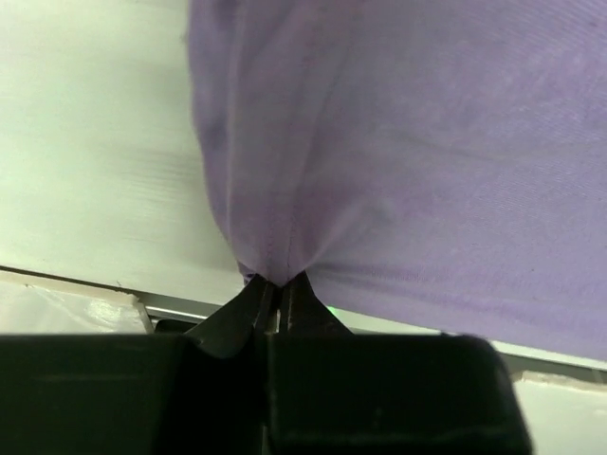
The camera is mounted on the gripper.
Please determine whether the surface at (487,173) is closer to the camera than the surface at (349,53). (Y/N)
Answer: N
Give me the range from the camera to the surface at (491,118). Tell me briefly.
Answer: About 8.7 centimeters.
Depth reading at the surface at (262,123)? Tell me briefly.
Answer: Maybe 9.5 centimeters.
how far is it the surface at (425,178) to the surface at (262,123)
Tell me briefly.
Answer: Straight line: 4.7 centimeters.
